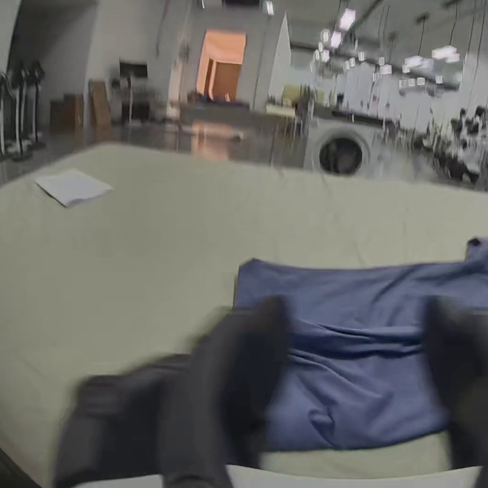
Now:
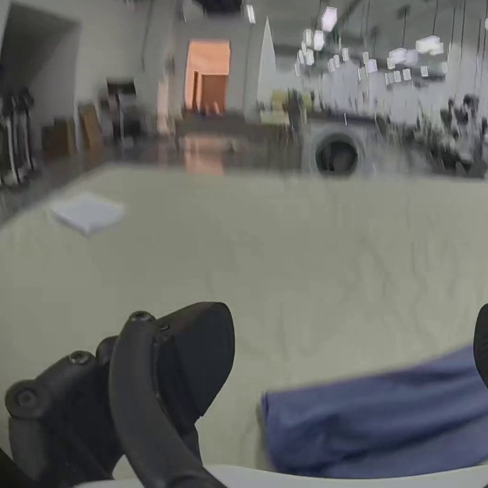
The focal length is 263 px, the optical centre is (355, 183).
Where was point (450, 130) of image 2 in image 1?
[459, 140]
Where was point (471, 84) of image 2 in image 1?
[484, 96]
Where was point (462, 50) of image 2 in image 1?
[478, 61]
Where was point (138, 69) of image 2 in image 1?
[152, 53]
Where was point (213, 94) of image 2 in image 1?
[225, 84]
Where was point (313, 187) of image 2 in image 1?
[309, 182]
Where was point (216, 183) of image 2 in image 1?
[209, 169]
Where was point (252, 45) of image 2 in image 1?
[268, 39]
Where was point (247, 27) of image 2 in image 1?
[264, 20]
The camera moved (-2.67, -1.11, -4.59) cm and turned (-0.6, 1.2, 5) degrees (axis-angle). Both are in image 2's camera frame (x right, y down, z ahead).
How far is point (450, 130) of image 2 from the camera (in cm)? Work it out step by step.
In image 1: (459, 140)
Lens distortion: too large to triangulate
Estimated depth ≈ 557.9 cm
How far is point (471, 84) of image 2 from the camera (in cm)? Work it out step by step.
In image 1: (484, 96)
Lens distortion: too large to triangulate
Estimated depth ≈ 689.5 cm
